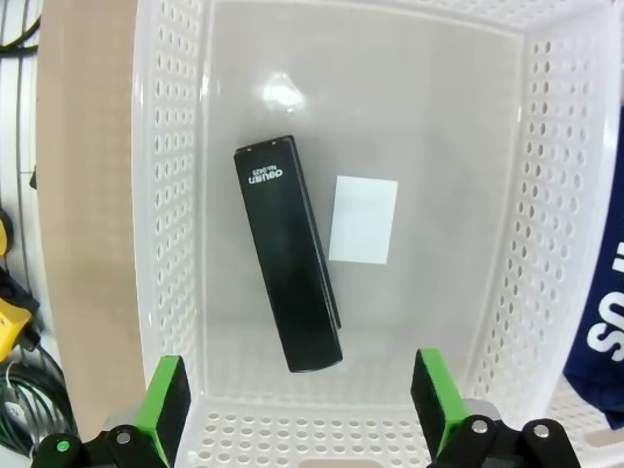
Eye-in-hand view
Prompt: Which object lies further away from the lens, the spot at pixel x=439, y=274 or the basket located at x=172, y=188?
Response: spot at pixel x=439, y=274

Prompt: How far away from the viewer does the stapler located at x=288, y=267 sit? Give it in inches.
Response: 8

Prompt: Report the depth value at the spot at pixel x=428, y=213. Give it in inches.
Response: 10

